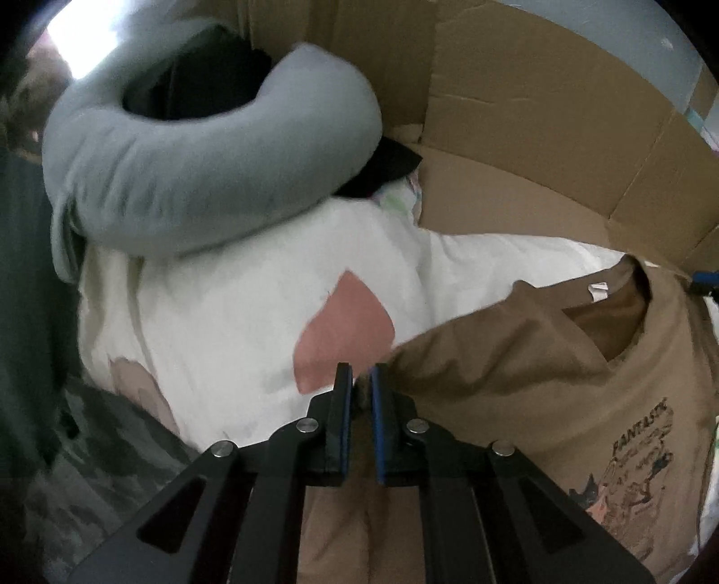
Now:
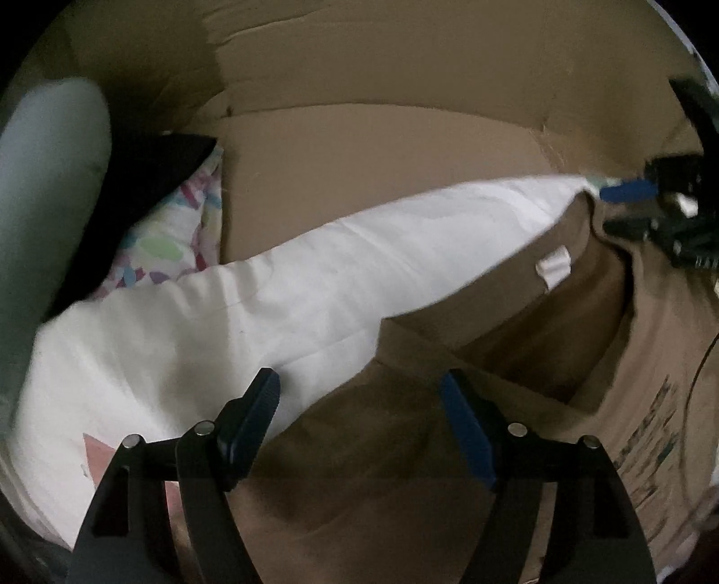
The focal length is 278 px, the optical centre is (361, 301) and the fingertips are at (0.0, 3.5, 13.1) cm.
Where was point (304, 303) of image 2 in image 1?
[476, 264]
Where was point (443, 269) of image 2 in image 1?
[544, 274]
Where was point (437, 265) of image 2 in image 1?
[542, 271]
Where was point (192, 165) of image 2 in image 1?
[411, 167]
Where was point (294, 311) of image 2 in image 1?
[470, 266]
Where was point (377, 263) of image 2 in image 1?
[514, 260]
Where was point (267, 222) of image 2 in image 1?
[446, 220]
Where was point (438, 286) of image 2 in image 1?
[541, 280]
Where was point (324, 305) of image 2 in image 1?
[487, 268]
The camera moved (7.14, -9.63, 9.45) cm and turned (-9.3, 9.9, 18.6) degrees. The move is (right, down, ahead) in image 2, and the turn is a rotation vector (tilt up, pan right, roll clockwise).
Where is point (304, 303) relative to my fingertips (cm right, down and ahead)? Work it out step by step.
Match in image 1: (476, 264)
Lens distortion: too large to triangulate
Depth by eye ≈ 14.0 cm
Right of the camera = (x − centre x) × depth ÷ focal length = (304 − 361) × 14.0 ÷ 278 = -2.9 cm
Down from the camera = (y − centre y) × depth ÷ focal length = (303 − 301) × 14.0 ÷ 278 = 0.1 cm
Offset = (right, down, depth) − fingertips = (-2.9, 0.1, 14.0) − (0.0, 3.5, 13.1) = (-2.9, -3.4, 0.9) cm
Would closing now pinch that exact spot? no
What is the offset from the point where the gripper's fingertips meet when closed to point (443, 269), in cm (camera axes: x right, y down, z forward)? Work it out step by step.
Match in image 1: (544, 274)
Lens distortion: too large to triangulate
Depth by eye ≈ 14.7 cm
Right of the camera ≈ 4.5 cm
Down from the camera ≈ -1.8 cm
Offset = (right, down, depth) − fingertips = (4.5, -1.8, 14.7) − (0.0, 3.5, 13.1) = (4.5, -5.3, 1.6) cm
Would closing now pinch that exact spot? no
